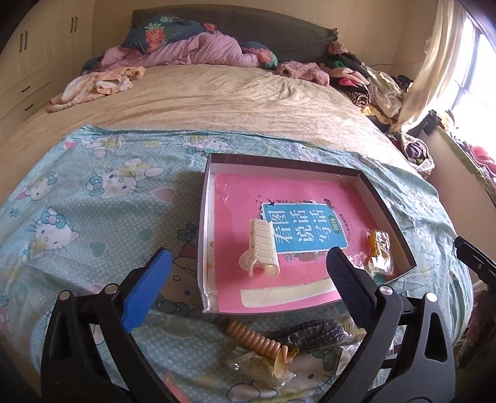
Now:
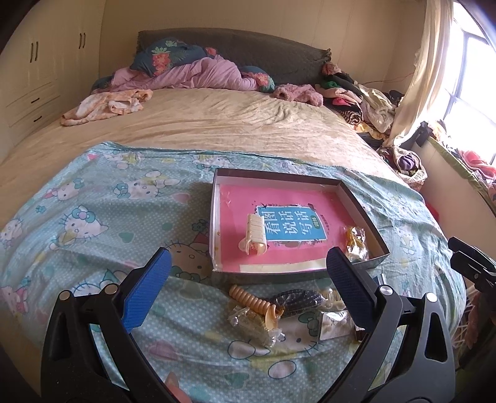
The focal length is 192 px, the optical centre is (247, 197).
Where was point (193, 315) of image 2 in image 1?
[182, 357]
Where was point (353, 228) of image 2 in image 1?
[378, 233]
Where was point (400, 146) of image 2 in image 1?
[407, 133]
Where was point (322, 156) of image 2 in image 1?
[334, 139]
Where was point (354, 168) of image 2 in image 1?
[369, 155]
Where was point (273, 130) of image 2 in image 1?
[278, 107]
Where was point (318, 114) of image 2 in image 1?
[325, 93]
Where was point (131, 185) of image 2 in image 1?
[106, 178]
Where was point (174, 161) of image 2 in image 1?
[160, 145]
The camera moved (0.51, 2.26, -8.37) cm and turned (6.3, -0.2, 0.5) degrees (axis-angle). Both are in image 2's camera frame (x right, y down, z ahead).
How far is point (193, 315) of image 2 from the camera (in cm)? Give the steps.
Match in image 1: (182, 357)
Lens distortion: too large to triangulate
Estimated depth ≈ 19.4 cm
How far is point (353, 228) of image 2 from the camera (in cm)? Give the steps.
Match in image 1: (378, 233)
Lens distortion: too large to triangulate
Estimated depth ≈ 32.7 cm
